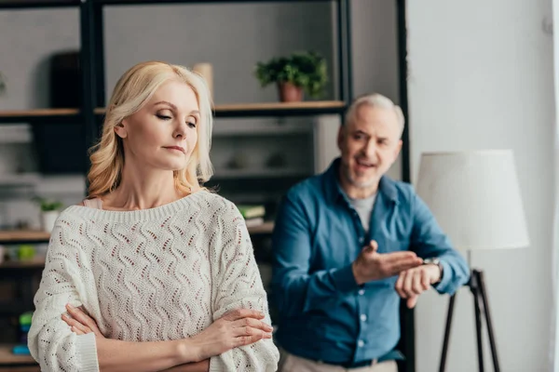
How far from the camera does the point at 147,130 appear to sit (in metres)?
1.40

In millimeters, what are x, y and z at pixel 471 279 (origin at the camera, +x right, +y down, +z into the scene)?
(710, 346, 2656)

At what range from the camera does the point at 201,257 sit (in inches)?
55.9

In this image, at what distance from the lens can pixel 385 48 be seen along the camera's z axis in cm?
351

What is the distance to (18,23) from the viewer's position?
12.1 ft

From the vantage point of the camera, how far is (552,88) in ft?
9.99

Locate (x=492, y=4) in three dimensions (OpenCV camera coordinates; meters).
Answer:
(0.92, -0.78, 3.10)

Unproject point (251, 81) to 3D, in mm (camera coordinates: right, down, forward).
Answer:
(-142, -524, 3594)

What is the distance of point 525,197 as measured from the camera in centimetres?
308

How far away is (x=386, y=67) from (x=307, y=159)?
1.94 feet

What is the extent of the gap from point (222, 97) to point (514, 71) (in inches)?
54.8

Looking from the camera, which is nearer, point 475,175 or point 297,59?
point 475,175

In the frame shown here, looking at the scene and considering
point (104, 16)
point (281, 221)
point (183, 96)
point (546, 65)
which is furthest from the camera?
point (104, 16)

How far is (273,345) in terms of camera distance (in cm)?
142

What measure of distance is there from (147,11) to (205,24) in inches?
11.7

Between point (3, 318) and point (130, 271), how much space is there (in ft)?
7.89

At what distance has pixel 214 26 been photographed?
3.59 metres

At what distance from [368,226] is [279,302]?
16.0 inches

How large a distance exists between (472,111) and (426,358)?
1116mm

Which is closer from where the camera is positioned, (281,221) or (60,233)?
(60,233)

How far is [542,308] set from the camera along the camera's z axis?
3107 mm

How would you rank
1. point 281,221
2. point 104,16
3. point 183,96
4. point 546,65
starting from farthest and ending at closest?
point 104,16, point 546,65, point 281,221, point 183,96

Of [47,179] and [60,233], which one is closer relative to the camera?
[60,233]
